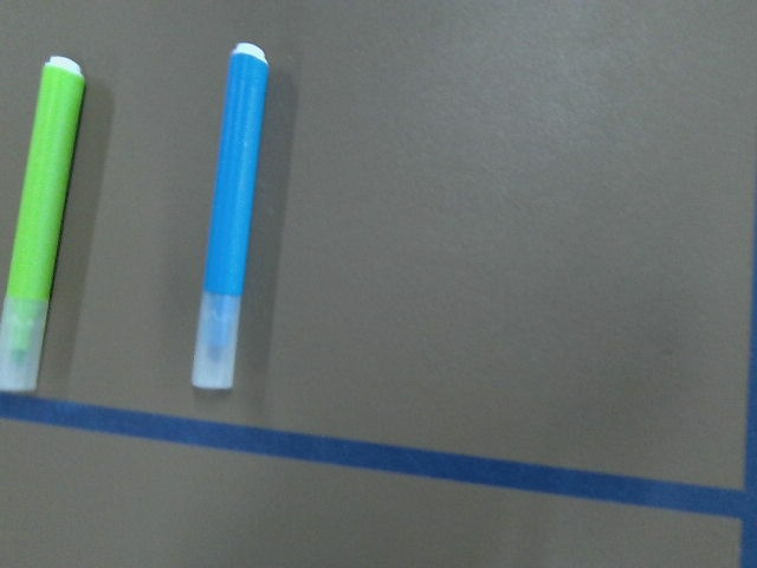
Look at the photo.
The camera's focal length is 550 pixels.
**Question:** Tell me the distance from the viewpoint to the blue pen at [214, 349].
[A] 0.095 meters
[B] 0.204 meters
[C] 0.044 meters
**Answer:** B

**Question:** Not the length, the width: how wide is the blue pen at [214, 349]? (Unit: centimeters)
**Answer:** 1.5 centimeters

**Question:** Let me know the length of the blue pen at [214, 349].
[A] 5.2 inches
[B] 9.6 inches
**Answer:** A

